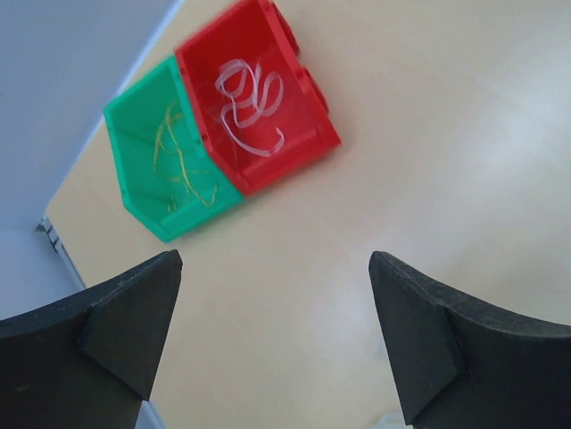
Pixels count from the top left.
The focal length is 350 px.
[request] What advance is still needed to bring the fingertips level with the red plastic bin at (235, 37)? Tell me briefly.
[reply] Close to 32.4 cm.
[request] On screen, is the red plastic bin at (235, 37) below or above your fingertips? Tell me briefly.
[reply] The red plastic bin at (235, 37) appears above the fingertips in the frame.
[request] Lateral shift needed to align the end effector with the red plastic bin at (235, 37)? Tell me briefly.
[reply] Looks like 5.3 cm to the left.
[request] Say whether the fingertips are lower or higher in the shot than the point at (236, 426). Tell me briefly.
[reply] The fingertips are higher in the shot.
